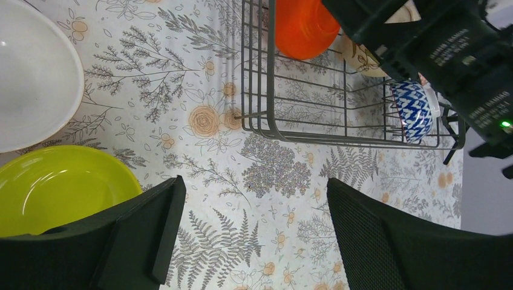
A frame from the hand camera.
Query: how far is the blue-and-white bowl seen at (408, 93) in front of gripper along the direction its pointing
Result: 9.4 inches
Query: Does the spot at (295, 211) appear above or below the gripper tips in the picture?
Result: Below
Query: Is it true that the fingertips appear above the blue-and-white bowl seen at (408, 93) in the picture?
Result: No
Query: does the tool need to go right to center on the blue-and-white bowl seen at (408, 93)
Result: Yes
